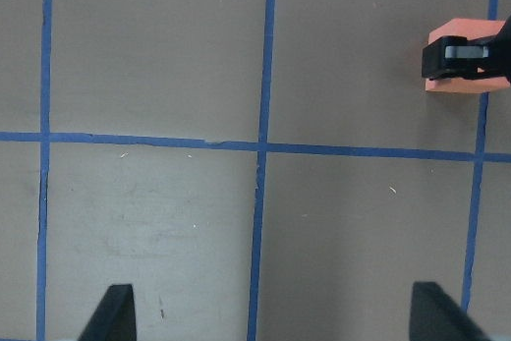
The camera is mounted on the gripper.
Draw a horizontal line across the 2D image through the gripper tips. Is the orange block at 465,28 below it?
Nope
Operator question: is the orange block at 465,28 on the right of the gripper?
Yep
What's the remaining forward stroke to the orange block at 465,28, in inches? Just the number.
12.5
